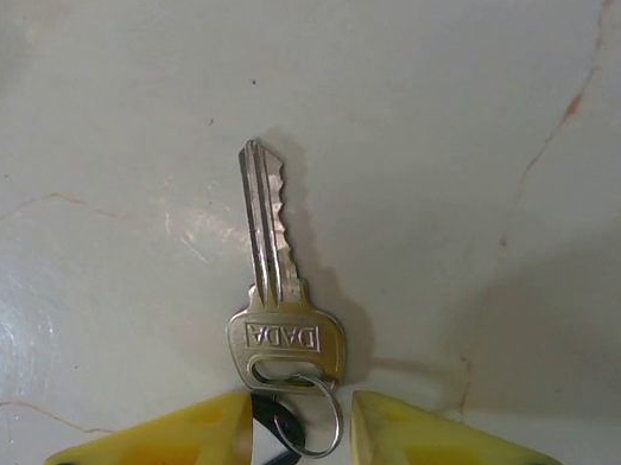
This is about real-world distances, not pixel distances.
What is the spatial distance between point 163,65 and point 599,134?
0.244ft

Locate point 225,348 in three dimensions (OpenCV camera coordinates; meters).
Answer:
(-0.019, 0.026, 0.103)

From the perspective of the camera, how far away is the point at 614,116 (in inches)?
2.78

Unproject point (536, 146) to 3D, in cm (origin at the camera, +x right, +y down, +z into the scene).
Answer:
(3.5, -1.3, 7.5)

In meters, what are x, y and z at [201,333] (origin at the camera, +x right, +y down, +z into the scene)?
(-0.025, 0.023, 0.103)

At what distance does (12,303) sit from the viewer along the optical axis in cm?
11.7

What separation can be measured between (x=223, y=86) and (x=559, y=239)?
0.064 metres

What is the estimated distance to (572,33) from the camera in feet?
0.226

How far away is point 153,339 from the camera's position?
108 mm

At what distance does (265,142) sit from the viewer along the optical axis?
0.086 metres

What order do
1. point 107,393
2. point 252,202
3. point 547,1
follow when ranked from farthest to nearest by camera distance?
point 107,393 > point 252,202 > point 547,1

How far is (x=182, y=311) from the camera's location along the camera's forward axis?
0.338 ft

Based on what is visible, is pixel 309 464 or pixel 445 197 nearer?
pixel 445 197

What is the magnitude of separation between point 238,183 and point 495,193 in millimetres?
46

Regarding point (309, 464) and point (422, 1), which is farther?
point (309, 464)

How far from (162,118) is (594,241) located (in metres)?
0.080

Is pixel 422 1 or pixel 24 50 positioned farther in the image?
pixel 24 50

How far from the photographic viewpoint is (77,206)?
0.102 metres

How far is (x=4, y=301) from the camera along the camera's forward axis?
118 mm

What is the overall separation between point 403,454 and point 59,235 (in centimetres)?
8.8

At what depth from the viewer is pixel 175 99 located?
0.290ft

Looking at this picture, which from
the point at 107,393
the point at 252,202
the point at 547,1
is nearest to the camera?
the point at 547,1
